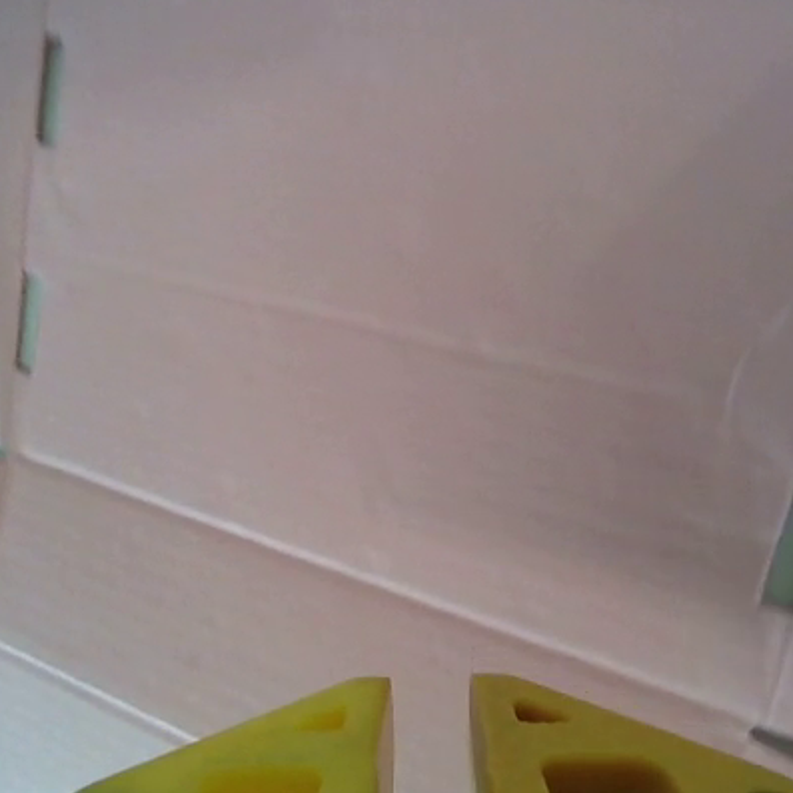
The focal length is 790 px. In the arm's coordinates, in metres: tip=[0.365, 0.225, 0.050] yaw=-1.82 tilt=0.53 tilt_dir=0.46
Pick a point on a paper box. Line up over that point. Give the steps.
Paper box: at (400, 312)
Going straight down, the gripper lands at: (509, 626)
Gap right in the image ≈ -0.017 m
Gap up in the image ≈ 0.051 m
Image right, in the arm's axes = (cos(yaw), sin(yaw)) = (cos(-1.82), sin(-1.82)) = (-0.247, -0.969)
Image up, in the arm's axes = (-sin(yaw), cos(yaw)) = (0.969, -0.247)
Move = gap right × image right + gap up × image up = -0.017 × (-0.247, -0.969) + 0.051 × (0.969, -0.247) = (0.054, 0.004) m
Target = tip + move = (0.365, 0.225) + (0.054, 0.004) = (0.419, 0.229) m
Distance to move = √(0.054² + 0.004²) = 0.054 m
Lined up before moving (within 0.02 m)? 0.054 ≥ 0.02, so no
